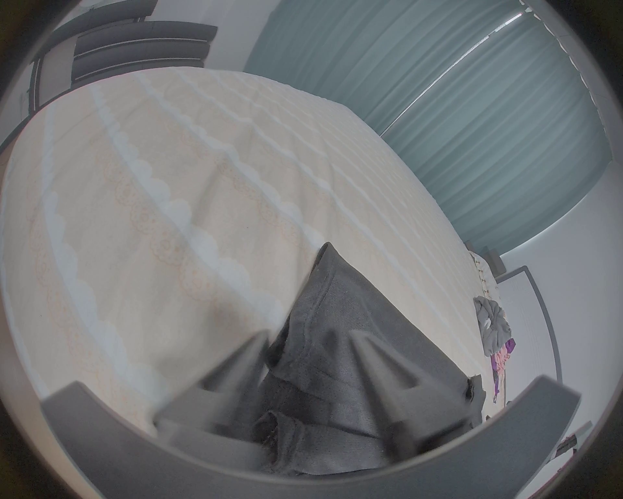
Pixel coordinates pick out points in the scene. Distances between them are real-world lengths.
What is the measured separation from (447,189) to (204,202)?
1737 mm

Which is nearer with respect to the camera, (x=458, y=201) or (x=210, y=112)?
(x=210, y=112)

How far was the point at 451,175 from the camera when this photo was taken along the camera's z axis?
1.094 m

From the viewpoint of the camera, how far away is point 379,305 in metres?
0.153

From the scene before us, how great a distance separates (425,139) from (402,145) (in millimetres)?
205

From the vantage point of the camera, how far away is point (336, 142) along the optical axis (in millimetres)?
327

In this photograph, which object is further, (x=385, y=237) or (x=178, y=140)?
(x=385, y=237)

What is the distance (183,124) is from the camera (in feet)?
0.415

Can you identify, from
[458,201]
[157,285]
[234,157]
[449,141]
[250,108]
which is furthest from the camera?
[458,201]

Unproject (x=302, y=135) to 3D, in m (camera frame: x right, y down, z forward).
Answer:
(-0.015, -0.195, 0.253)

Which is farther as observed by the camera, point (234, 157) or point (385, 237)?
point (385, 237)

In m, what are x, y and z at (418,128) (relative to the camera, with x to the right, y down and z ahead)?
(0.850, -0.957, 1.003)

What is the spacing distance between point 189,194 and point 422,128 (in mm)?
1601

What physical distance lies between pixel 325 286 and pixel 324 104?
2.500 ft

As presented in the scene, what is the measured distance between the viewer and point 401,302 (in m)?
0.186

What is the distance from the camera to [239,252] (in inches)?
4.21

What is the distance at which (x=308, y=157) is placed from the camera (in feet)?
0.724

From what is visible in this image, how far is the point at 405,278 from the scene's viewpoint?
215 millimetres

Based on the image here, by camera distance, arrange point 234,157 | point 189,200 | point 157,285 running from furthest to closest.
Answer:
point 234,157
point 189,200
point 157,285

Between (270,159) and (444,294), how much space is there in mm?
397

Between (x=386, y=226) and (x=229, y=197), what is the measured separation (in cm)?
22.6

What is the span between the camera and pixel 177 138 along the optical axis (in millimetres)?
115

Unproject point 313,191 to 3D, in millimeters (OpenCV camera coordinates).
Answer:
(4, -66, 185)
